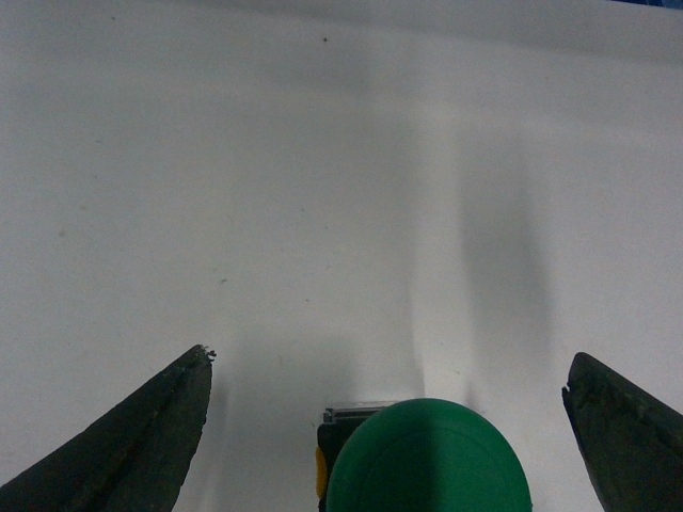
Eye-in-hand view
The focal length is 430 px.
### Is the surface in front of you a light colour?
Yes, it's whitish-grey.

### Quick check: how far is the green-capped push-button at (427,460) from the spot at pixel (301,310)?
8.9 cm

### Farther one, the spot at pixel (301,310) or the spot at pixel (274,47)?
The spot at pixel (274,47)

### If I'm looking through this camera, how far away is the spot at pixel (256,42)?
18.9 cm

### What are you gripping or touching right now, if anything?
I don't appear to be gripping anything; my two fingers are apart.

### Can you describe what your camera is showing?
A round green object with a black and yellow part behind it sits at the bottom of the view, between two dark gripper fingers, over a pale surface with small specks.

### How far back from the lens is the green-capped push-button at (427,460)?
7.5 cm

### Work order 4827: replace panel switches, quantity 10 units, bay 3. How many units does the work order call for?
The work order calls for 10 units.

